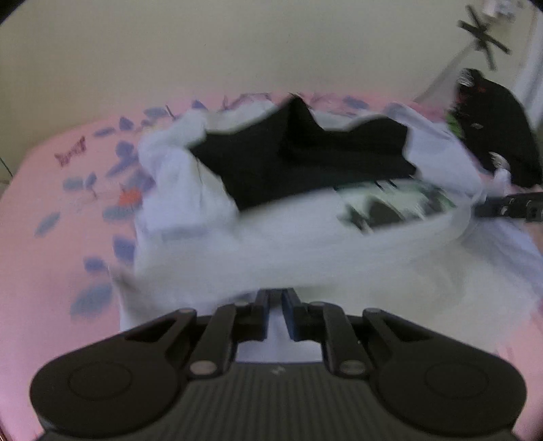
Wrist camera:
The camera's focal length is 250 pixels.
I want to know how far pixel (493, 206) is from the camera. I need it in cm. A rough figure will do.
About 19 centimeters.

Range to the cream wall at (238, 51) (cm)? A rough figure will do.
Looks like 29 centimeters.

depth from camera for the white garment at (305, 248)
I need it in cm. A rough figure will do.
The white garment at (305, 248) sits about 18 centimeters away.

